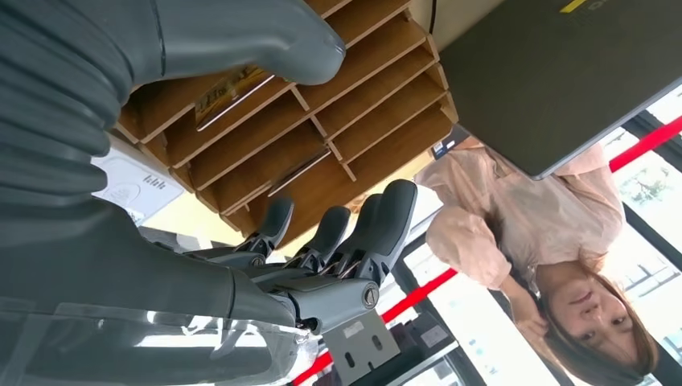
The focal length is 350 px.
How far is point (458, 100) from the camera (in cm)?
32.1
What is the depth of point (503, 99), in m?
0.284
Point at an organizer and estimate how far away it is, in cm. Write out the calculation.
Position in the image: (309, 142)
Edge pixels: (179, 182), (435, 49)
Apparent size = √((435 - 179)² + (182 - 49)²) = 288 px
Actual size ≈ 20.4 cm
Distance = focal length · actual size / apparent size = 350 · 20.4 / 288 = 24.8 cm
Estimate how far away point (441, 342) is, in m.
1.046
